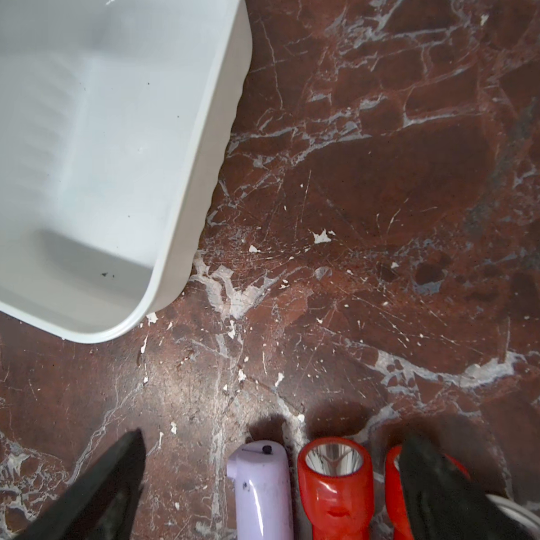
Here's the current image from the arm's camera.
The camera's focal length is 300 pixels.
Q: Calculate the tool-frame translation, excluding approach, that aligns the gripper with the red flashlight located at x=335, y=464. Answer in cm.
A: Right by 4.1 centimeters, down by 10.1 centimeters.
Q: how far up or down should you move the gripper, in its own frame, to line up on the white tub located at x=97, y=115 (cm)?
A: Up by 8.3 centimeters.
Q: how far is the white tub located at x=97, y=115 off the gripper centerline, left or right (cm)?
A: Left by 14.1 centimeters.
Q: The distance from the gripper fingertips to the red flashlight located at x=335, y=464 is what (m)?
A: About 0.124 meters.
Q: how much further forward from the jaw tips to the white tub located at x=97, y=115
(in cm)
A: About 21.0 centimeters.
